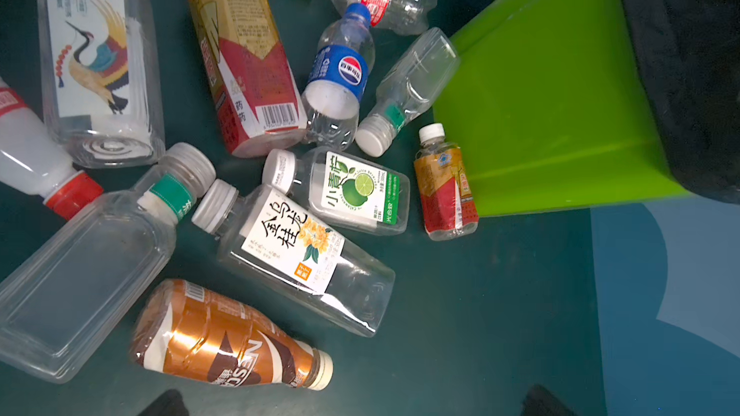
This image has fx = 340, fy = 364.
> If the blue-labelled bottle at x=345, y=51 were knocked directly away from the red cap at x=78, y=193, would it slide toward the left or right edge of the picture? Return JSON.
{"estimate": "right"}
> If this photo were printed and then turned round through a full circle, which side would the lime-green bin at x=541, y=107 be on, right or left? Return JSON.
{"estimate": "right"}
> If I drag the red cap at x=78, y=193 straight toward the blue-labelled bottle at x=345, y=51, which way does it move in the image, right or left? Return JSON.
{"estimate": "right"}
